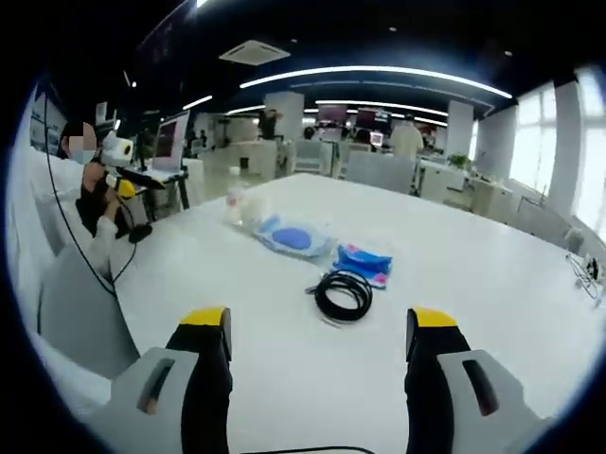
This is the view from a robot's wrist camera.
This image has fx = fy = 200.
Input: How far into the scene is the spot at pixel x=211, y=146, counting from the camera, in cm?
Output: ~487.7 centimetres.
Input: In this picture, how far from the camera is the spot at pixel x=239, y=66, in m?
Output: ~3.404 metres.
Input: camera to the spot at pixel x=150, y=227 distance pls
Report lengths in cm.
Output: ~50.8 centimetres.
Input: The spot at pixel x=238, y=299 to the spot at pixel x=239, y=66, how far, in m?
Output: ~5.122 metres.
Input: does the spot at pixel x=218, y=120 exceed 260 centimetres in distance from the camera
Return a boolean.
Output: True
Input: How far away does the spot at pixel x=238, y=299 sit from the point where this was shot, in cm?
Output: ~33.3 centimetres.
